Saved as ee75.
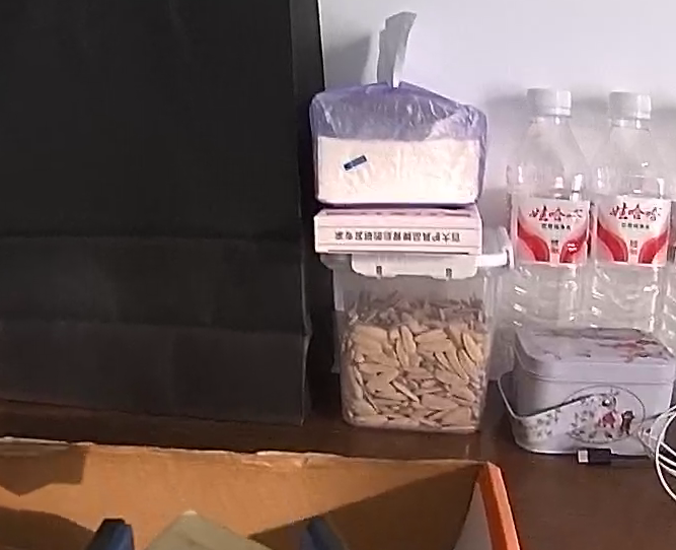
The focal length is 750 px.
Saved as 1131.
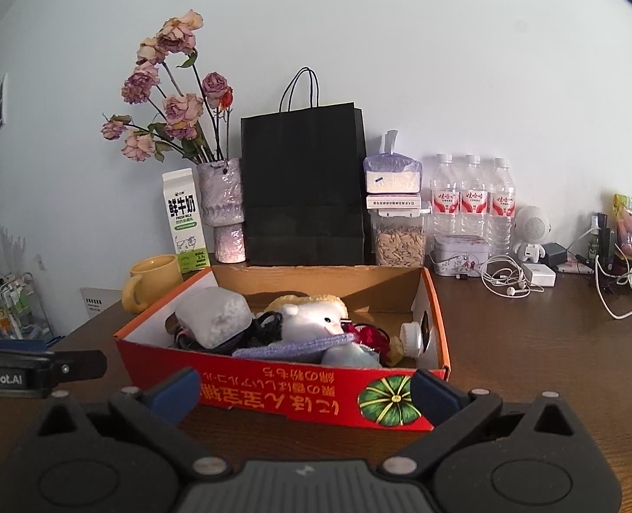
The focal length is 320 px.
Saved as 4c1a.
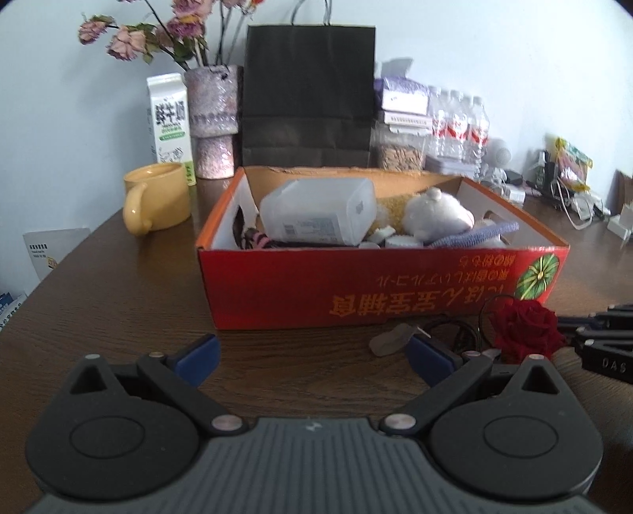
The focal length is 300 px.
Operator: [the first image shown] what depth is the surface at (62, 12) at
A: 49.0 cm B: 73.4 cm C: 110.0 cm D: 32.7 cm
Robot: A
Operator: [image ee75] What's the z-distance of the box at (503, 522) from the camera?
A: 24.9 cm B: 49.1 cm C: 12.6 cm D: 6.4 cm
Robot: A
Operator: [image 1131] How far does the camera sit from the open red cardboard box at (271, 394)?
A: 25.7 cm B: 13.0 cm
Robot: A
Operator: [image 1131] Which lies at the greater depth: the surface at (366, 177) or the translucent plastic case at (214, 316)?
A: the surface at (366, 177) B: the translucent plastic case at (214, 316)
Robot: A
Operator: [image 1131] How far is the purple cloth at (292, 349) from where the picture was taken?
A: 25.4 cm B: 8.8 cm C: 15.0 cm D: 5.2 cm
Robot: A
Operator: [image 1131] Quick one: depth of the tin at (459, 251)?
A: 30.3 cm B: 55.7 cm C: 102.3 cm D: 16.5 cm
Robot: B
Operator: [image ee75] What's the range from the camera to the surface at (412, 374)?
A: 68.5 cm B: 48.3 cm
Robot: B
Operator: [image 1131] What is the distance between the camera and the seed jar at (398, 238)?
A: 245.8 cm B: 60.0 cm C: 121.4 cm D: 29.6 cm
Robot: B
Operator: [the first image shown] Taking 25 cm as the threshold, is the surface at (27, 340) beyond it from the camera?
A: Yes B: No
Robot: A
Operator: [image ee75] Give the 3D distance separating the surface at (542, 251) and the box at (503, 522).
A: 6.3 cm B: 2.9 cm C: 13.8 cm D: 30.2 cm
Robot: D
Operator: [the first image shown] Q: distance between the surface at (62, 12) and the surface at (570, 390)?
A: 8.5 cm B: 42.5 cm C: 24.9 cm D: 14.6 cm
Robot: B
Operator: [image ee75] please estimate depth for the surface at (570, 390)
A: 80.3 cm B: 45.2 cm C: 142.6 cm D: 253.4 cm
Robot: B
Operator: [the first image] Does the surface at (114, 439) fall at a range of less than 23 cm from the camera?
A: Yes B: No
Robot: B
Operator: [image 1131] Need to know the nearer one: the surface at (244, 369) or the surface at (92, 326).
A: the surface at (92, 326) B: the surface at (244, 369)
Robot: B
